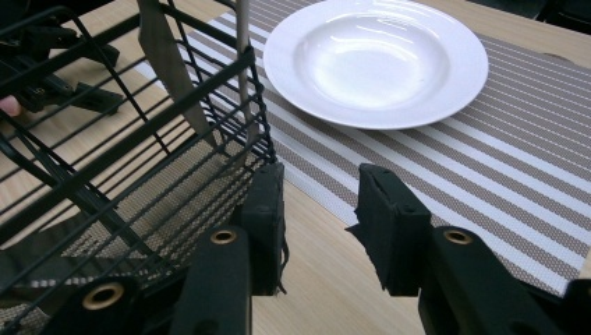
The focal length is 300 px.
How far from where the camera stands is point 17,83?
160 mm

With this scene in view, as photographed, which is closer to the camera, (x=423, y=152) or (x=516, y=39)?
(x=423, y=152)

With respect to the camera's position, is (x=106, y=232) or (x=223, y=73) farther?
(x=106, y=232)

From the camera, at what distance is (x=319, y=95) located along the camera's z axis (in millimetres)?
288

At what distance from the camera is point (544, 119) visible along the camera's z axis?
0.907 feet

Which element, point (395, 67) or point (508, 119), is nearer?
point (508, 119)

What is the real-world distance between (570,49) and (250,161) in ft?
1.227

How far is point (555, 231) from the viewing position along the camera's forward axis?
0.708 ft

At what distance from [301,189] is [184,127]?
137mm

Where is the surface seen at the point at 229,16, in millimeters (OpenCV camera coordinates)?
(-91, -208, 416)

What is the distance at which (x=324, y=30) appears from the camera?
34.1cm

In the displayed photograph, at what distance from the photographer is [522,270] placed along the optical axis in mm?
202

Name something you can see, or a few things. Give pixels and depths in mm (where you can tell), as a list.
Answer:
- flat blade (167, 63): 186 mm
- thin handle (241, 56): 138 mm
- white plate (375, 59): 330 mm
- black wire rack (133, 140)

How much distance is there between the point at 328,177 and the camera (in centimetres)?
25.3

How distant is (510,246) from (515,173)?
66 millimetres

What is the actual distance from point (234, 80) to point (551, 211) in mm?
309

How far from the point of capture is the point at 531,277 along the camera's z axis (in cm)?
19.9

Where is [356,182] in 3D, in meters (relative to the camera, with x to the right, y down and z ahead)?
(0.050, 0.012, 0.249)
